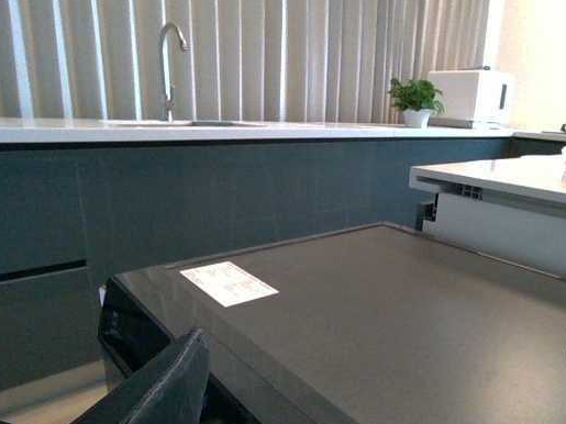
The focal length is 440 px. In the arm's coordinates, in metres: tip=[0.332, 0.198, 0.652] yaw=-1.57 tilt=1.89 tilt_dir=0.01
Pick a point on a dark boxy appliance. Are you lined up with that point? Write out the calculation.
Dark boxy appliance: pixel (391, 358)
Where the gripper would land if lowered straight down: below the picture
Offset right in the picture ≈ 0.048 m
Offset up in the picture ≈ 0.280 m
Picture right, in the arm's axes = (cos(yaw), sin(yaw)) = (cos(-1.57), sin(-1.57)) = (0.001, -1.000)
Picture up, in the arm's axes = (-sin(yaw), cos(yaw)) = (1.000, 0.001)
Move = offset right × picture right + offset up × picture up = 0.048 × (0.001, -1.000) + 0.280 × (1.000, 0.001) = (0.280, -0.048) m
Target = tip + move = (0.332, 0.198) + (0.280, -0.048) = (0.612, 0.150) m
Length of the move = √(0.280² + (-0.048)²) = 0.284 m
Lined up (within 0.02 m)? 0.284 ≥ 0.02, so no
